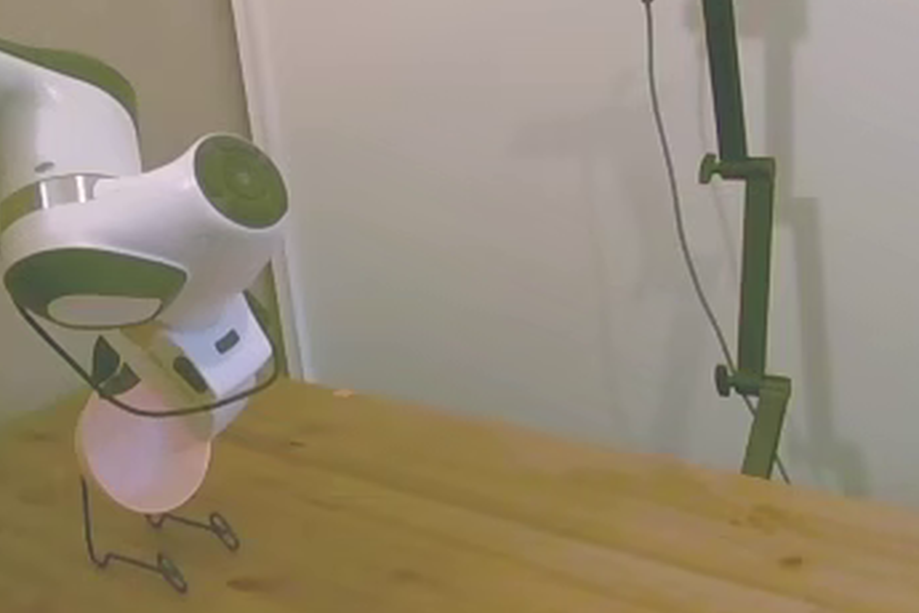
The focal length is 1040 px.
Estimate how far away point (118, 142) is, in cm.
66.6
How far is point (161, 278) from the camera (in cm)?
64.3
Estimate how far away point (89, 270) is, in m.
0.618
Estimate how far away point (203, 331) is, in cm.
74.2
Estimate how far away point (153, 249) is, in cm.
63.6
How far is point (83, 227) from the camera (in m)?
0.618
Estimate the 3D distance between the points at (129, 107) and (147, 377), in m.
0.228
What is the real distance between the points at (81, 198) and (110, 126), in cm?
6.3
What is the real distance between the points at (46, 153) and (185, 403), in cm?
24.7
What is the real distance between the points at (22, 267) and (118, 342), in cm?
21.0
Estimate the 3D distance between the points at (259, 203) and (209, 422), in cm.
21.3
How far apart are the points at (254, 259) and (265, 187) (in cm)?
4.8
